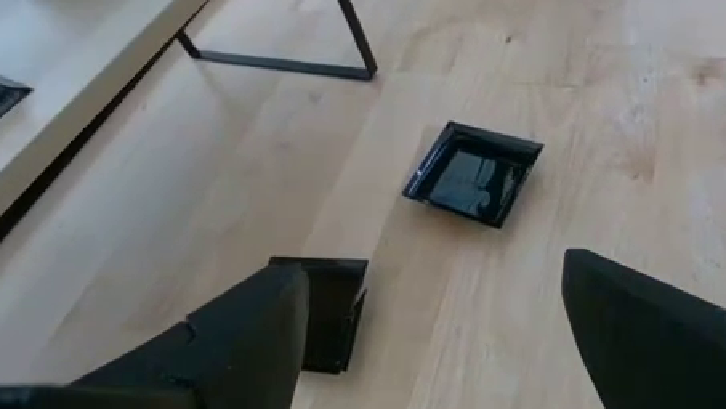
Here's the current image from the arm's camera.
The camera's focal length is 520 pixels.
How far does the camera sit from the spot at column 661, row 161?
Approximately 0.282 meters.
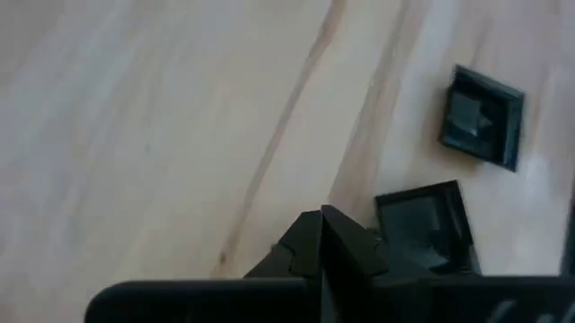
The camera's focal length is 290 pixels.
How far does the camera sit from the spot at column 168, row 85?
Approximately 0.167 meters.
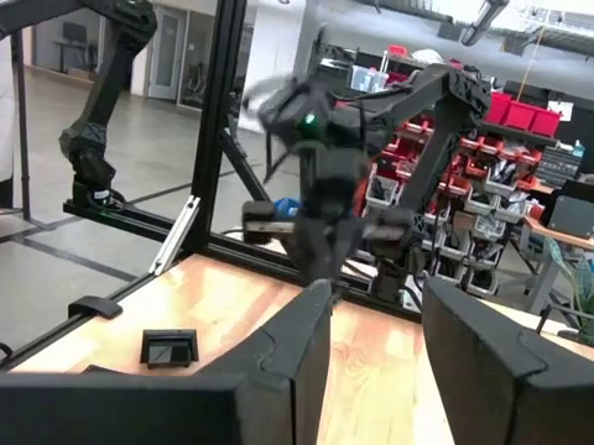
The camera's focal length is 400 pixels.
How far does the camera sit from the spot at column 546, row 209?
Approximately 2.068 meters.
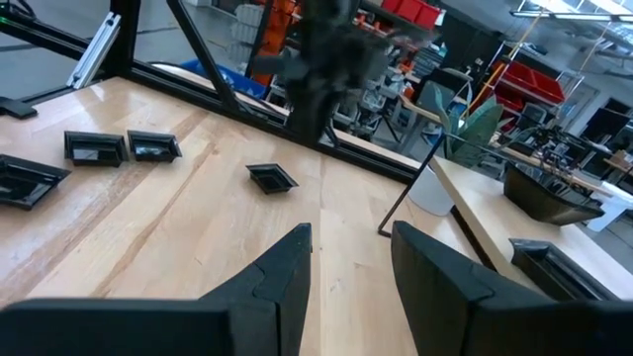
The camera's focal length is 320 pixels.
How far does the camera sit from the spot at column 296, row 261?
Approximately 0.075 meters.
